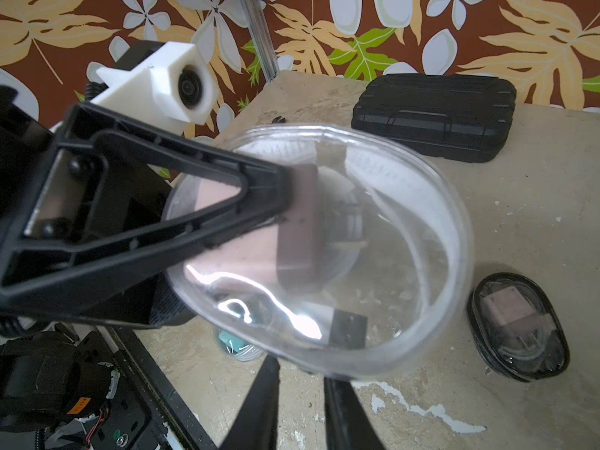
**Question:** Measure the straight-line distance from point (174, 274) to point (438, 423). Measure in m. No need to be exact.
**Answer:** The distance is about 0.33m.

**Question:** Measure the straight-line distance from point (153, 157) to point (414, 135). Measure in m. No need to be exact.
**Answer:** The distance is about 0.44m.

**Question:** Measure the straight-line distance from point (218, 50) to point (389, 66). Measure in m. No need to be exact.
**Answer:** The distance is about 0.43m.

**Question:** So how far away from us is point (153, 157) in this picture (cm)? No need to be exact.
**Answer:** It's about 9cm away.

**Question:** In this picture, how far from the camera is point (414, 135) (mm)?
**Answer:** Somewhere near 431mm.

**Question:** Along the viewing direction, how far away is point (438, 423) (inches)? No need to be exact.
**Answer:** Point (438, 423) sits about 11in away.

